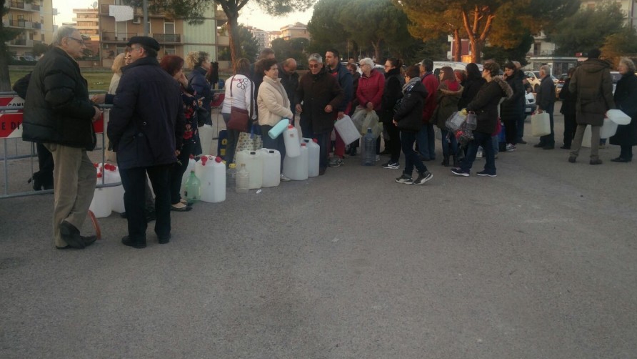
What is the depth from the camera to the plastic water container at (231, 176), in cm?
883.6
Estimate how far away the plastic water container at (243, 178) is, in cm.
800.0
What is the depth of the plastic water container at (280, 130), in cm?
829.7
